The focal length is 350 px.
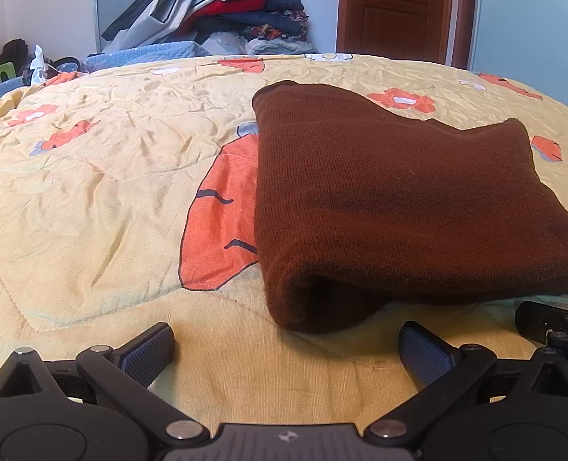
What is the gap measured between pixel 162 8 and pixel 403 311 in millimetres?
1939

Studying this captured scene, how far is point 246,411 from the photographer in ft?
0.389

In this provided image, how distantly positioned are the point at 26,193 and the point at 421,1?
2753mm

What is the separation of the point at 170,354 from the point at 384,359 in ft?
0.297

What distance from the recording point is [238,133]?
1.054 feet

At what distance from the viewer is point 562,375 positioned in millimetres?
65

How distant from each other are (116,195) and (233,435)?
221 mm

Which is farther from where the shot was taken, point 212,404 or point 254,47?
point 254,47

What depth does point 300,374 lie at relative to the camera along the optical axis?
0.132 meters

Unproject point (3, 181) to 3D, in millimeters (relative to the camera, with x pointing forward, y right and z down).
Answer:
(262, -281, -52)

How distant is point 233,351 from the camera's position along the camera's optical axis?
0.141 m

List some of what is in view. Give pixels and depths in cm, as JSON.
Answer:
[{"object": "yellow patterned bedspread", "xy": [83, 194], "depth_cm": 23.5}, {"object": "white sliding wardrobe", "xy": [544, 18], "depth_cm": 76.2}, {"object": "brown knit garment", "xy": [394, 199], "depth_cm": 16.5}]

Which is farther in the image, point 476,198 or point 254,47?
point 254,47

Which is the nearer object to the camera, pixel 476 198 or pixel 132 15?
pixel 476 198

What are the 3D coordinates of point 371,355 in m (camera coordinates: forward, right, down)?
(0.138, 0.037, 0.053)

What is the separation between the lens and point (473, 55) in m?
1.267

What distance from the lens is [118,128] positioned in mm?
343

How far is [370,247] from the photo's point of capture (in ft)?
0.444
